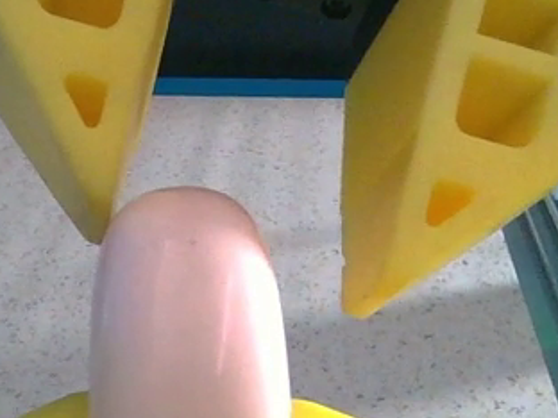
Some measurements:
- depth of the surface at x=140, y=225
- about 2.7 in
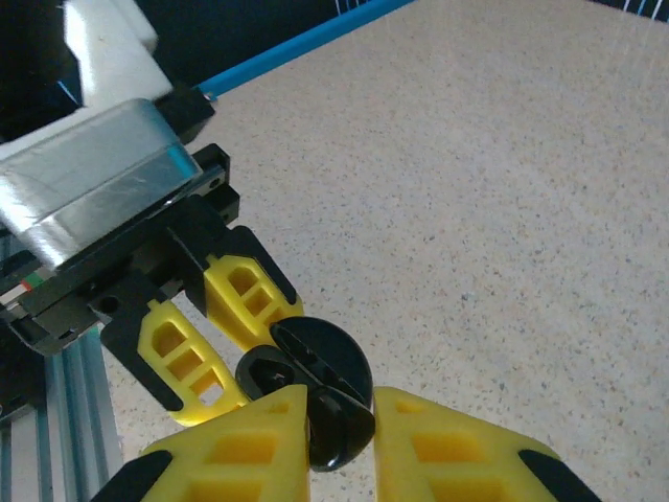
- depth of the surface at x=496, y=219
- about 14.0 in
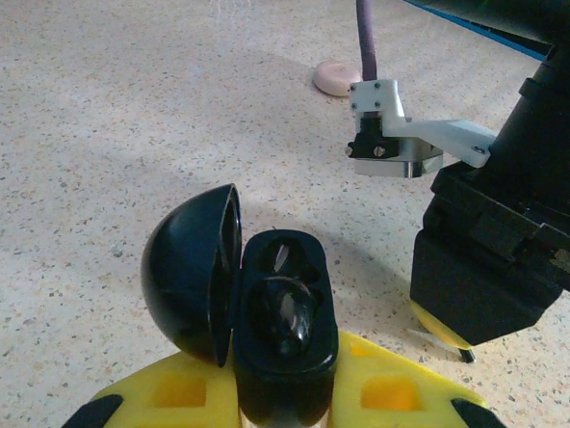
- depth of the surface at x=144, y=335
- about 7.6 in
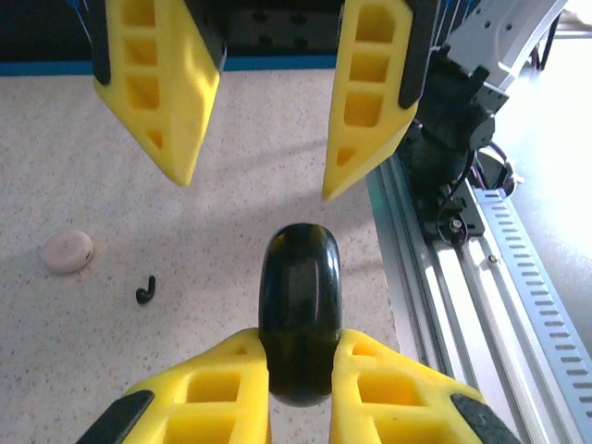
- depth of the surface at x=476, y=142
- about 14.1 in
